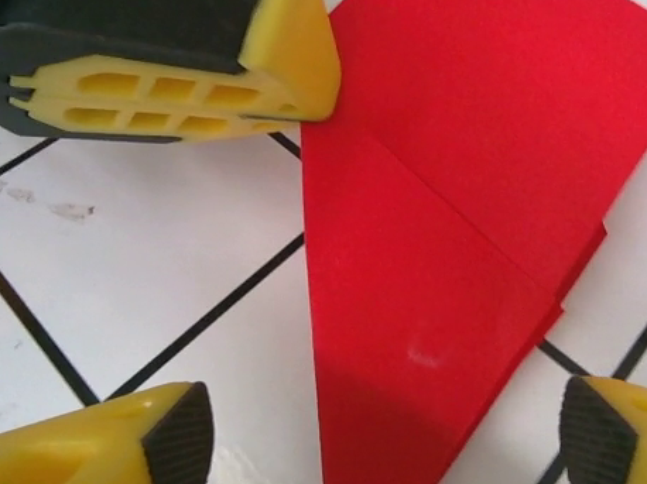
To aim the arm at the red paper at pixel <509, 86>, jog it 3.7 centimetres to the right and 3.1 centimetres up.
The approach-axis offset between the TCP and the red paper at pixel <509, 86> is 9.3 centimetres.
